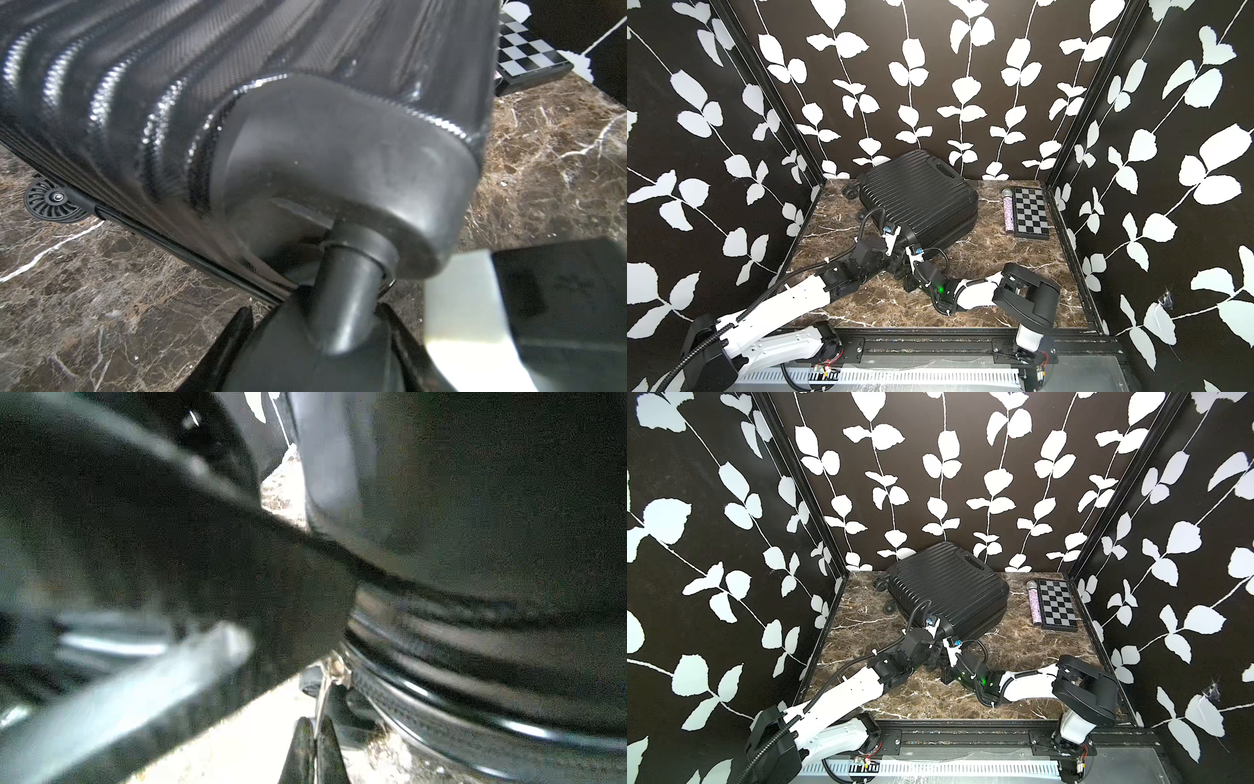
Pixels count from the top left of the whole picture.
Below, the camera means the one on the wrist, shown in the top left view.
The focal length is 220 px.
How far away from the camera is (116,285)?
9.86 inches

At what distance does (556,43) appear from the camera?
19.10 inches

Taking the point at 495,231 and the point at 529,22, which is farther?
the point at 529,22

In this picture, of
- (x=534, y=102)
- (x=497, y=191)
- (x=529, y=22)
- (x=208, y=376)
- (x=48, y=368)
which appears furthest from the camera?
(x=529, y=22)

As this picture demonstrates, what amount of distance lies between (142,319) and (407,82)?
1.035 feet

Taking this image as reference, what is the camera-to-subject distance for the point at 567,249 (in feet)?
0.165

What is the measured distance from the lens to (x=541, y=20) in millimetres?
493

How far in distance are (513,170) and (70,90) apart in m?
0.461

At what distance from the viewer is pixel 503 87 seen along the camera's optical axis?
15.20 inches

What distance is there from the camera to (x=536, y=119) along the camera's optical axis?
0.377 m

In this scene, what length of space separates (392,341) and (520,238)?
1.074 feet

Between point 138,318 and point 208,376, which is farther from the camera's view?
point 138,318

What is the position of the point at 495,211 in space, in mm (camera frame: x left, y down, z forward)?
(-254, 27, 300)

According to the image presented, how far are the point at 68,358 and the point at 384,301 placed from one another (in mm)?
331

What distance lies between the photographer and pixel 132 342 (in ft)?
0.746

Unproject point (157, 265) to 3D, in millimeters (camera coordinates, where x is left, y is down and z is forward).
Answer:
(182, 83, 261)

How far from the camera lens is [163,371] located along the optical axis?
21.6 cm
